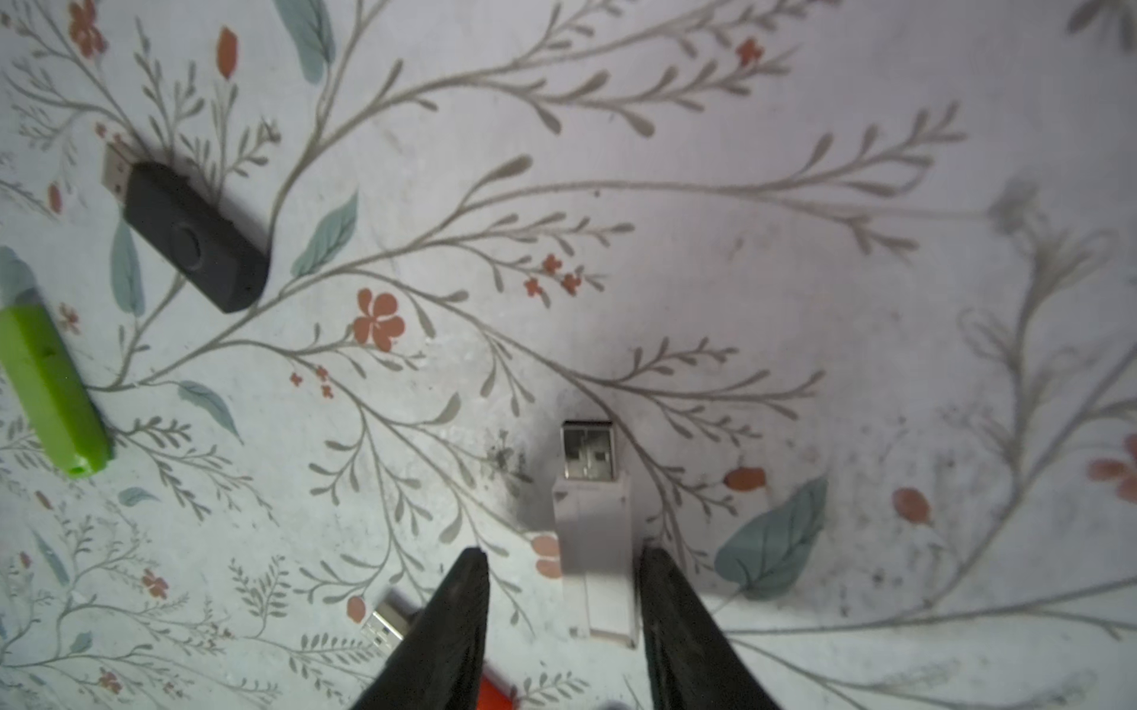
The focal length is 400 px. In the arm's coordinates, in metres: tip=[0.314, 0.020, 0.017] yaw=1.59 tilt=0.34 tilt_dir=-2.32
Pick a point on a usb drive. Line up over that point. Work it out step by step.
Usb drive: pixel (167, 213)
Where the gripper would land: (567, 572)
Gap right in the image ≈ -0.105 m
Gap up in the image ≈ 0.079 m
Image right, in the arm's axes = (cos(yaw), sin(yaw)) = (cos(1.59), sin(1.59)) = (-0.019, 1.000)
Image up, in the arm's axes = (-sin(yaw), cos(yaw)) = (-1.000, -0.019)
Move = gap right × image right + gap up × image up = -0.105 × (-0.019, 1.000) + 0.079 × (-1.000, -0.019) = (-0.077, -0.107) m
Target = tip + move = (0.314, 0.020) + (-0.077, -0.107) = (0.237, -0.087) m
Distance to move = √((-0.077)² + (-0.107)²) = 0.132 m
Lined up before the move (within 0.02 m)? 0.132 ≥ 0.02, so no
